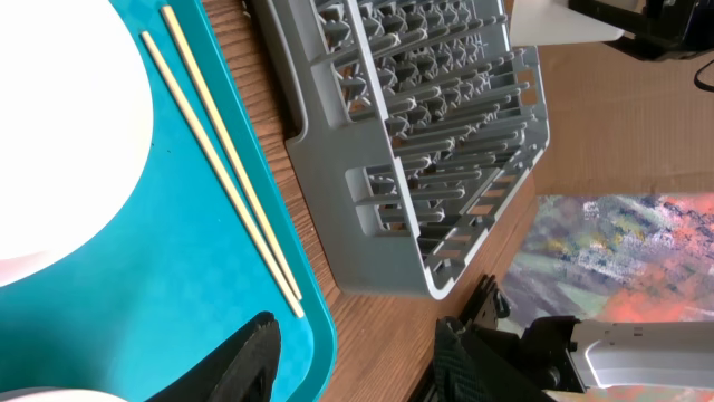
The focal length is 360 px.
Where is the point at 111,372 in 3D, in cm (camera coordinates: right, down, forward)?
(-14.3, 9.9, 20.8)

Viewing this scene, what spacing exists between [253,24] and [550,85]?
743 mm

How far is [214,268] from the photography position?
0.259 m

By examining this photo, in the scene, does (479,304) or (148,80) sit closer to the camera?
(148,80)

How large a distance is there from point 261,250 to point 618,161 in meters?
0.834

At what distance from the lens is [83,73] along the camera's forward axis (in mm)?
165

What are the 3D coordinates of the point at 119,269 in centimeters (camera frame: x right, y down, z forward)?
(-14.2, 4.0, 21.4)

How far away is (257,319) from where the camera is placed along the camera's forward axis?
8.7 centimetres

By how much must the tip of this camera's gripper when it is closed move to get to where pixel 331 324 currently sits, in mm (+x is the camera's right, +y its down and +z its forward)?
(-22, 76, 230)

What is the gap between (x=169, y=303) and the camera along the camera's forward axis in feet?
0.769

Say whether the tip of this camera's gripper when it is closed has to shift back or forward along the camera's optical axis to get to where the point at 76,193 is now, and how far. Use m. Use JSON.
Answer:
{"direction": "forward", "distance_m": 0.065}

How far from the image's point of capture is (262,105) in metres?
0.301

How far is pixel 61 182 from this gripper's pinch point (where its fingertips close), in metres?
0.148

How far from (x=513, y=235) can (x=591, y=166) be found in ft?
0.852

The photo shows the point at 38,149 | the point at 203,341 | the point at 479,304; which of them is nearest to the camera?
the point at 38,149

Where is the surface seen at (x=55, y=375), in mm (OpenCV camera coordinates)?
(-159, 91, 189)

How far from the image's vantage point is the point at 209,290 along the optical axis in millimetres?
255

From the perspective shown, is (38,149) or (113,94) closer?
(38,149)

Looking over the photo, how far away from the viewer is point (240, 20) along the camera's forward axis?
0.943 feet

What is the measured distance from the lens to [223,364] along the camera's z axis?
0.213 ft

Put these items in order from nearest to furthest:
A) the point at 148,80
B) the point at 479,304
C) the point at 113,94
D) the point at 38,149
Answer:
1. the point at 38,149
2. the point at 113,94
3. the point at 148,80
4. the point at 479,304

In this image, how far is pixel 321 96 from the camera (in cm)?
27.8

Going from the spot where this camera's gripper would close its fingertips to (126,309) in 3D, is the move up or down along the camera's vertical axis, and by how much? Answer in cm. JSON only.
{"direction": "down", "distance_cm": 3.1}

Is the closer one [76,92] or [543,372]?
[76,92]

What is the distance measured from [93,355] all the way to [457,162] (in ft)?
1.396

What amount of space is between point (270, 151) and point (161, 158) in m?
0.091

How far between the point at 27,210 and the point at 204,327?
0.448ft
